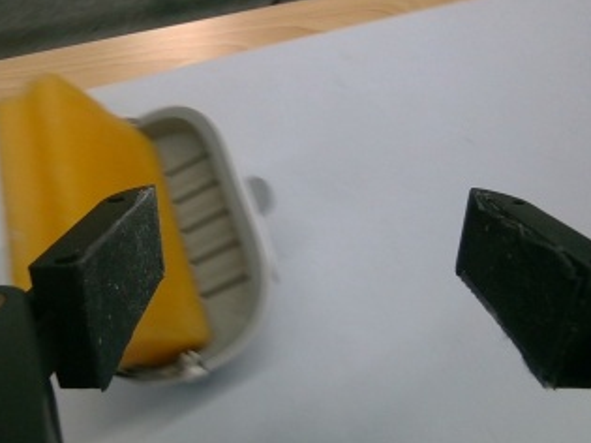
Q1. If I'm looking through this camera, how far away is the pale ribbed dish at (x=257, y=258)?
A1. Looks like 18.8 cm.

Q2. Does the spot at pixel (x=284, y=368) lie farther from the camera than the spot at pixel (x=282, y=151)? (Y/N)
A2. N

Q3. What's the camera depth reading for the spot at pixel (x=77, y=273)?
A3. The spot at pixel (x=77, y=273) sits about 6.9 cm away.

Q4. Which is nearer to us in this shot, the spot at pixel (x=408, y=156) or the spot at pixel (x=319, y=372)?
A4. It looks like the spot at pixel (x=319, y=372) is nearer.

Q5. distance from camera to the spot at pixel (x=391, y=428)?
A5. About 20.5 cm.

